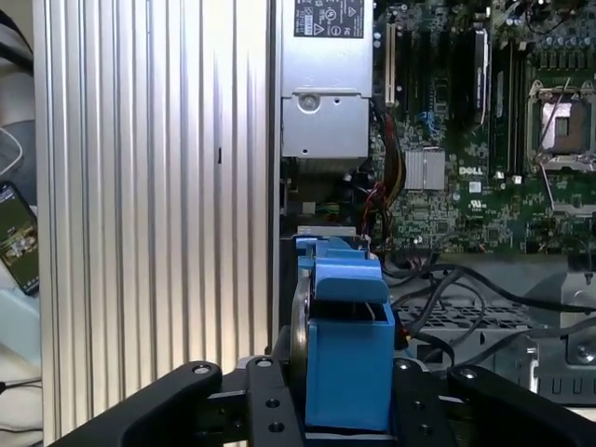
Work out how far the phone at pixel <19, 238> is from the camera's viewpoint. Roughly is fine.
roughly 54cm
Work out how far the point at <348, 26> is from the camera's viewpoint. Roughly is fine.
roughly 26cm
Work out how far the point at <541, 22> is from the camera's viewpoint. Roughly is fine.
roughly 40cm
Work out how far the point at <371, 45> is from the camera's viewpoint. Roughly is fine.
roughly 26cm
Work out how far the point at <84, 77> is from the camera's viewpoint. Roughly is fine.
roughly 44cm
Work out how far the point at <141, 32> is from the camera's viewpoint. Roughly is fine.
roughly 43cm
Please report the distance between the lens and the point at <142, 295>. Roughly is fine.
roughly 44cm
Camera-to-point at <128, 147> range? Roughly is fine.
roughly 43cm
